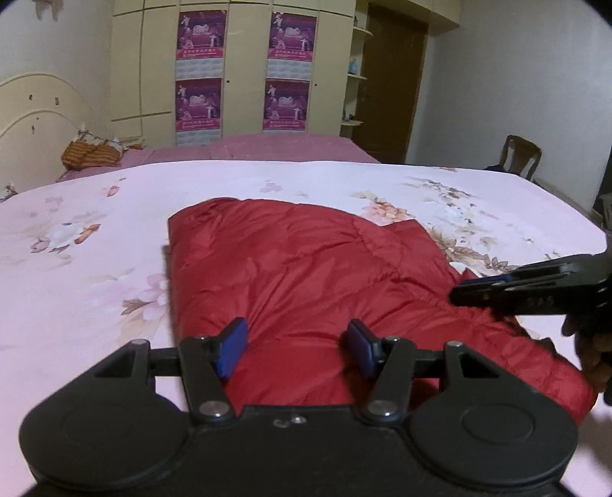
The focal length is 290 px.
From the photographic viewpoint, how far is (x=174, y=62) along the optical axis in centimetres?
168.2

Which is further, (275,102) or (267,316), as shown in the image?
(275,102)

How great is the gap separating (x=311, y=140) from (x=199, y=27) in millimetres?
1321

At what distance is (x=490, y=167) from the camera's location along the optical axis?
198.4cm

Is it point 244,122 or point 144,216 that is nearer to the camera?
point 144,216

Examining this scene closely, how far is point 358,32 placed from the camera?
210.7cm

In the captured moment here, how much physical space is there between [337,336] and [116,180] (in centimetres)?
50.4

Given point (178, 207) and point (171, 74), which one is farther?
point (171, 74)

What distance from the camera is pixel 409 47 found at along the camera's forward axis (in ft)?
8.024

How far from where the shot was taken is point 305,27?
1.800 metres

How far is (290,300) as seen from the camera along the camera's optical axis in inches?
6.15

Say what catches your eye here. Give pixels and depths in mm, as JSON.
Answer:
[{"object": "red jacket", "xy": [298, 267], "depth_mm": 170}]

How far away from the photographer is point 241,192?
1.418 feet

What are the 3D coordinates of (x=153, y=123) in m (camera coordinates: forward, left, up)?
(1.907, 1.204, 1.109)

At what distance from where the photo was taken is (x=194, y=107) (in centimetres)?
196.2

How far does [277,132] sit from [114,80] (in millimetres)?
1485

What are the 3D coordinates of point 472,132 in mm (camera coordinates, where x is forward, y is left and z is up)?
(2356, -1719, 1303)

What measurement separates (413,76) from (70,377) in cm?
367.9
